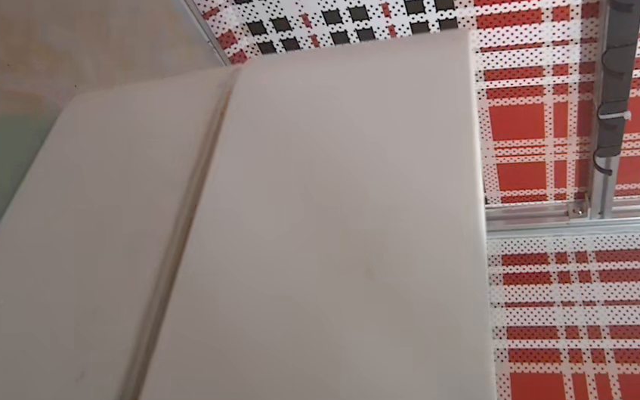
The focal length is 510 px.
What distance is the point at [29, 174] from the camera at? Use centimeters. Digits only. 15.6
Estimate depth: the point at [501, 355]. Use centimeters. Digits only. 74.0
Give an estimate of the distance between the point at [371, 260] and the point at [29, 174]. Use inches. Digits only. 4.4
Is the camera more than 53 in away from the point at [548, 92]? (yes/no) no
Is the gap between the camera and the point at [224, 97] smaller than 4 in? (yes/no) no
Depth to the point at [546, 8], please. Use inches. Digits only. 20.4
